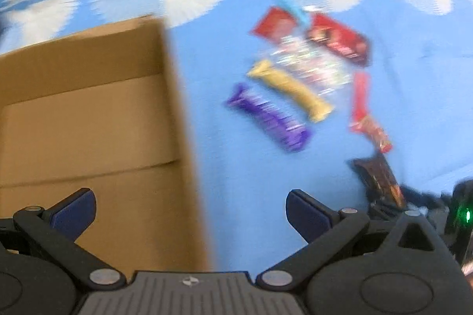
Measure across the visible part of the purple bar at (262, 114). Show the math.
Physical size ~ 12.1 cm
Endpoints: (232, 94), (306, 144)
Size in pixels = sqrt((306 - 232)**2 + (144 - 94)**2) = 89 px
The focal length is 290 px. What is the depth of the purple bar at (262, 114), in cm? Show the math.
Distance = focal length * physical size / size in pixels = 290 * 12.1 / 89 = 39.4 cm
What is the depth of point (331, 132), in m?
0.370
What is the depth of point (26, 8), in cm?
50.7
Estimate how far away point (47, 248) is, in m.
0.068
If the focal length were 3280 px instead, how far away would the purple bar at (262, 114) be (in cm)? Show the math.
Distance = focal length * physical size / size in pixels = 3280 * 12.1 / 89 = 445.9 cm
